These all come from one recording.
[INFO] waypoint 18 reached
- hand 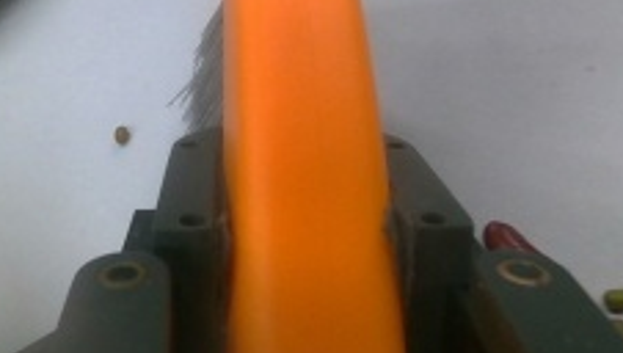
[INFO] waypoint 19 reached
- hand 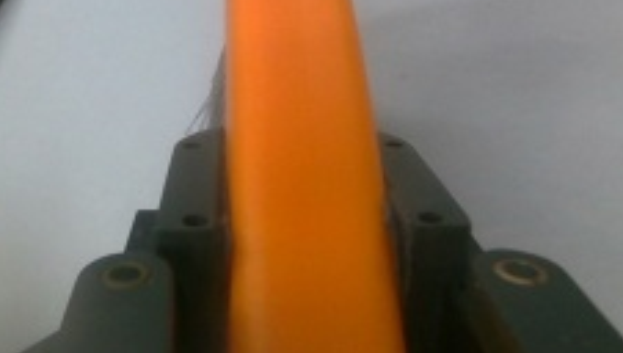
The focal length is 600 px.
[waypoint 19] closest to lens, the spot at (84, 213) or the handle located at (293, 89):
handle located at (293, 89)
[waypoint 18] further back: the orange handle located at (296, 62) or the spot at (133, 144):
spot at (133, 144)
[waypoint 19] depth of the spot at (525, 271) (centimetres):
7.4
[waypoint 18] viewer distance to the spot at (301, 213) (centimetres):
7.9
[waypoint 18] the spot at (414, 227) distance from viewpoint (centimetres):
7.6
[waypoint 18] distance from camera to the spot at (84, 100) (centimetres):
18.5
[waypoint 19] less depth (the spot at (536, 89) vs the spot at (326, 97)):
spot at (326, 97)
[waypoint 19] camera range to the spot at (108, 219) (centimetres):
17.3
